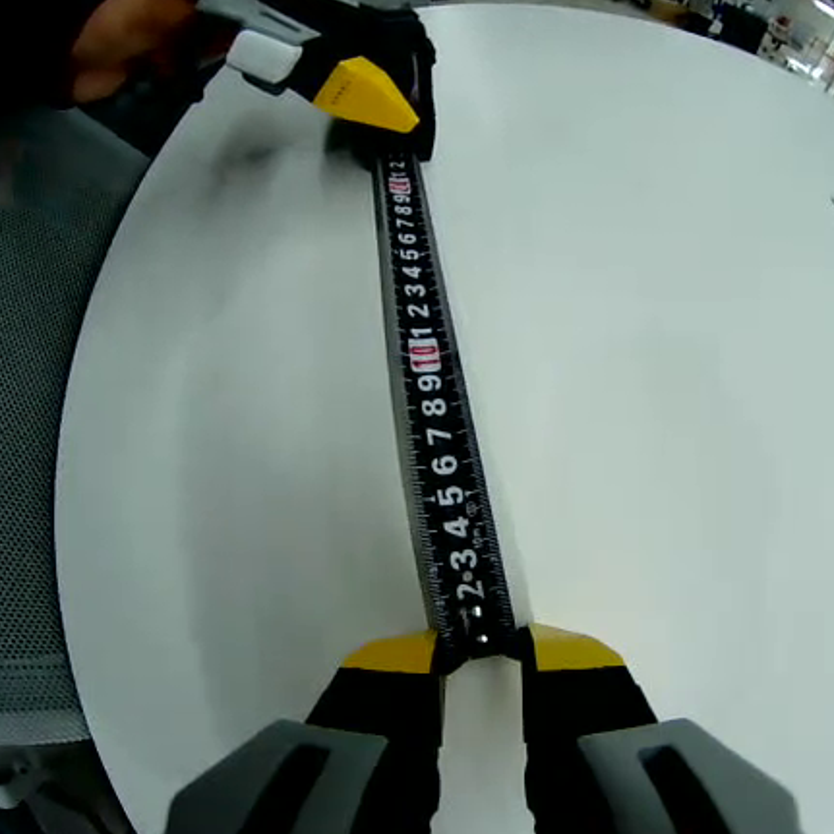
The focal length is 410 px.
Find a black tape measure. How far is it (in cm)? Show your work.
Location: (442, 465)
Edges: (397, 416), (467, 402)
Size in pixels = √((467 − 397)² + (416 − 402)²) = 71 px
True size ≈ 2.3 cm
Distance = focal length × true size / size in pixels = 410 × 2.3 / 71 = 13.3 cm
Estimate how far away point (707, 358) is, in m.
0.156
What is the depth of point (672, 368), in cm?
15.4
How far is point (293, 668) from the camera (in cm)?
12.2
